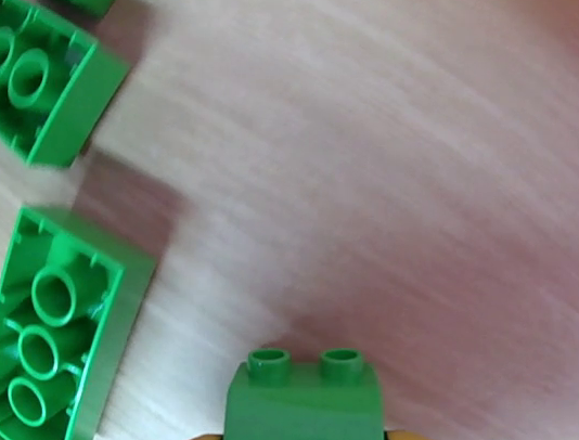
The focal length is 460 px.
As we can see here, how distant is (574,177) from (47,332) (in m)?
0.135

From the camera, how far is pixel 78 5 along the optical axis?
0.111 metres

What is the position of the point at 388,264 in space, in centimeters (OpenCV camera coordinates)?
(2.3, 1.0, 10.5)

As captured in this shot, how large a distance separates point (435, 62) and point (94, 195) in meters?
0.093

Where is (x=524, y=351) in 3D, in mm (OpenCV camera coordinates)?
(60, 34, 102)

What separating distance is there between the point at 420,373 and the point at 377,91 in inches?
2.72

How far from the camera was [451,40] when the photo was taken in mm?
102

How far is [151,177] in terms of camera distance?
110mm

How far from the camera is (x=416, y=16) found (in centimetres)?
10.3

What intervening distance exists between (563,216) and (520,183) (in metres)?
0.015

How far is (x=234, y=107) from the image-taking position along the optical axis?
0.354 ft

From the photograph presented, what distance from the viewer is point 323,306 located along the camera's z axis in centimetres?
10.7

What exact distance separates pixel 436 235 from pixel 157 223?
0.222ft

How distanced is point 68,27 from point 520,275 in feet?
0.404

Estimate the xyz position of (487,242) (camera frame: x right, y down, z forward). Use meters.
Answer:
(0.048, 0.005, 0.103)

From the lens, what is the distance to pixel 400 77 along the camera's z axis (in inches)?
4.08

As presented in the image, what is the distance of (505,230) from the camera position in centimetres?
10.2

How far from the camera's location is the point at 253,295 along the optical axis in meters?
0.109
